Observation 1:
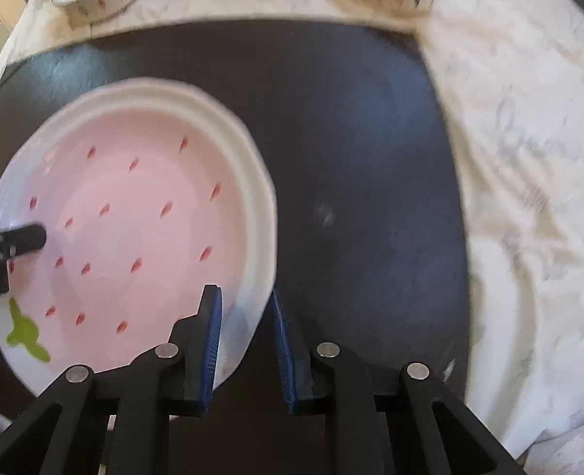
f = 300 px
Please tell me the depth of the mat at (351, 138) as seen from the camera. 19.9 cm
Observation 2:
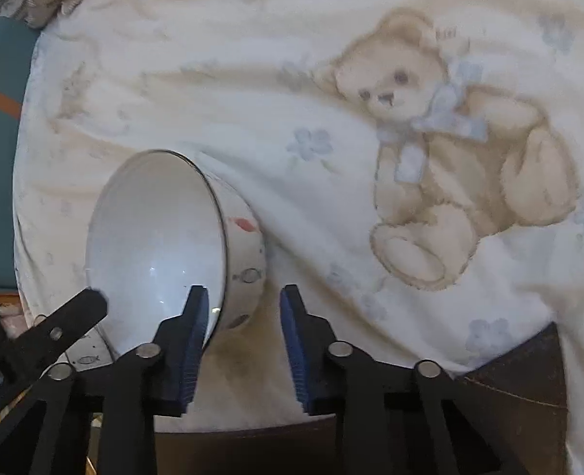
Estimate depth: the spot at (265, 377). 15.3 cm
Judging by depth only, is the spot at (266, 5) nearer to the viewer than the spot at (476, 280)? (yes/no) no
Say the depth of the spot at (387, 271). 12.9 cm
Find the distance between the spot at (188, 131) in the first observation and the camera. 15.0 cm
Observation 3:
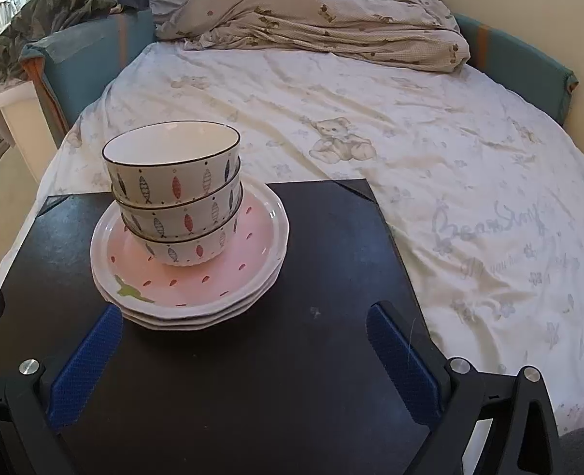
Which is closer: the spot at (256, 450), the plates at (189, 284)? the spot at (256, 450)
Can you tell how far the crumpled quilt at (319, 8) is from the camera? 82.3 cm
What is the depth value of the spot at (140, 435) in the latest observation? 17.7 cm
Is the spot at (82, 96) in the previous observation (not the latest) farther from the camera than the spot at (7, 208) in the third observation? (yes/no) no
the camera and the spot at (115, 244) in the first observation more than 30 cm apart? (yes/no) no
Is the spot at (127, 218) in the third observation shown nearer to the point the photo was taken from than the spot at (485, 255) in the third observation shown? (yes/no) yes
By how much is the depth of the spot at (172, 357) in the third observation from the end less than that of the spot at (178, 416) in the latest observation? 12.5 cm
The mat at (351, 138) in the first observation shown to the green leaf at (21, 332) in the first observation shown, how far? 26.0 cm
